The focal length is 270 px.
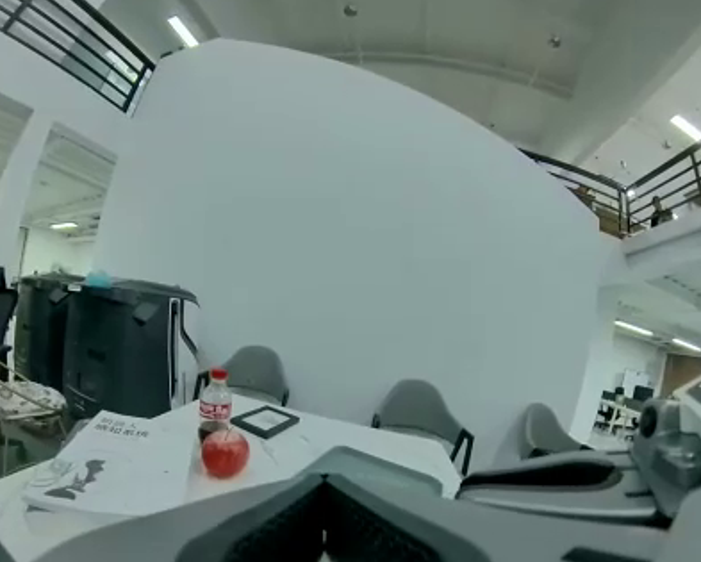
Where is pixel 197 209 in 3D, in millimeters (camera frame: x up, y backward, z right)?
(548, -1760, -1068)

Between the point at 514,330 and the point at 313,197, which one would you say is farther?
the point at 313,197

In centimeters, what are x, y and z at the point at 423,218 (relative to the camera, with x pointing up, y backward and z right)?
(36.6, -157.5, 42.1)

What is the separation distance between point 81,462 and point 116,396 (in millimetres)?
1004

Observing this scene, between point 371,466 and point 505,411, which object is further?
point 505,411

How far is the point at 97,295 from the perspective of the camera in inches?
35.36

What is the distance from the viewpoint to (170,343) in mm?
1175

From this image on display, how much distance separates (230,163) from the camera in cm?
179.3

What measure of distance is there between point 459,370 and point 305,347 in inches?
34.77

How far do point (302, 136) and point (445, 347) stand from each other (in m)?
1.60

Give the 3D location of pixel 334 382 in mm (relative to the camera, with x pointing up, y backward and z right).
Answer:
(-575, -1447, -85)

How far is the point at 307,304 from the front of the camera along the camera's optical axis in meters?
1.55

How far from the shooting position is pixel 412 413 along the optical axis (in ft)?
4.21

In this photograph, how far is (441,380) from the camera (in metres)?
1.40

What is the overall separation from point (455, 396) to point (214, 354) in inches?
58.86

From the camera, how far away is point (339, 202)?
1.64 m

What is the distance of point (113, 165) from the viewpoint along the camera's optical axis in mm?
2221

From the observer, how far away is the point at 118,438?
27.5 cm

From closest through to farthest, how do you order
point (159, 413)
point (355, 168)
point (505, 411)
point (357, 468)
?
point (357, 468) < point (159, 413) < point (505, 411) < point (355, 168)

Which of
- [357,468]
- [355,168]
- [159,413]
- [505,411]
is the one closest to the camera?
[357,468]

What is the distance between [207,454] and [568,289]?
6.263 feet

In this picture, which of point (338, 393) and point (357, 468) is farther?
point (338, 393)

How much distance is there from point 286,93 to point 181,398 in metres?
2.20
